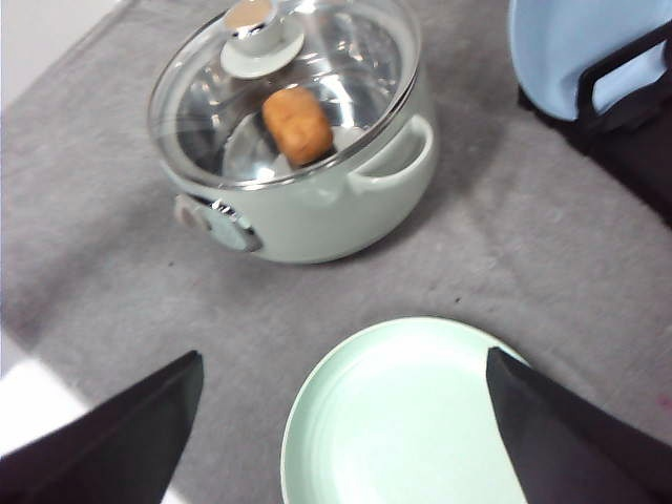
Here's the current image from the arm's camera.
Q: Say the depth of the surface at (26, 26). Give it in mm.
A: 753 mm or so.
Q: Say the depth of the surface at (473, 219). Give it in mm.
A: 442 mm or so.
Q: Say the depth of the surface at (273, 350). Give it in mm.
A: 427 mm or so.
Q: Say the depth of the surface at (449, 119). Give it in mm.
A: 512 mm or so.
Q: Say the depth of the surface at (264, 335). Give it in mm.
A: 437 mm or so.
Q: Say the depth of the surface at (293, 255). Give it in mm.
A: 415 mm or so.
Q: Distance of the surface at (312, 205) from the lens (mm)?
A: It's about 360 mm away.
